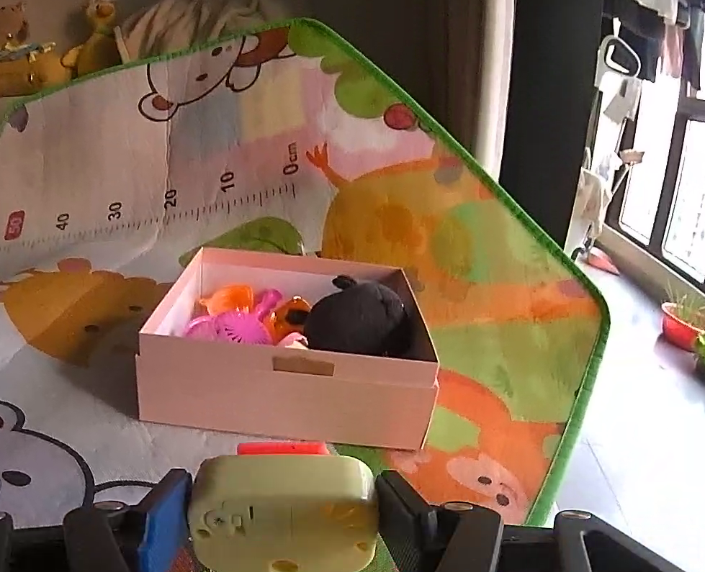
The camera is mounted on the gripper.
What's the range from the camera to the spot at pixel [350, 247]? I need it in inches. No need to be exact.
25 in
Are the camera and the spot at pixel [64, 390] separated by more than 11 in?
yes
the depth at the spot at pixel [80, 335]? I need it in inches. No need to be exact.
17 in
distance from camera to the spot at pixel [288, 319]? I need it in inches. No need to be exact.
17 in
